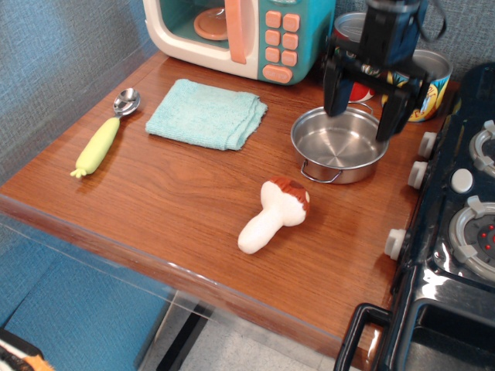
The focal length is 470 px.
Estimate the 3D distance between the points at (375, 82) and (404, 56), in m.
0.032
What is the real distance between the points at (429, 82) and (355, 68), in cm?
7.2
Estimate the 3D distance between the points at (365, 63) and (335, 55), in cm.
3.8
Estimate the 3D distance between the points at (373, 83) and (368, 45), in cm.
3.4
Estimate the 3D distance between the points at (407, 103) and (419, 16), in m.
0.070
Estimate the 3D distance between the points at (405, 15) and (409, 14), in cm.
0.4
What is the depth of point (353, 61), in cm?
42.6
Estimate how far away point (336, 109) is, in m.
0.441
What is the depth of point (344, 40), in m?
0.417
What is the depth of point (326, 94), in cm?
43.2
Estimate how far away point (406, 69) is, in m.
0.378
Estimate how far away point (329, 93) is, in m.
0.430
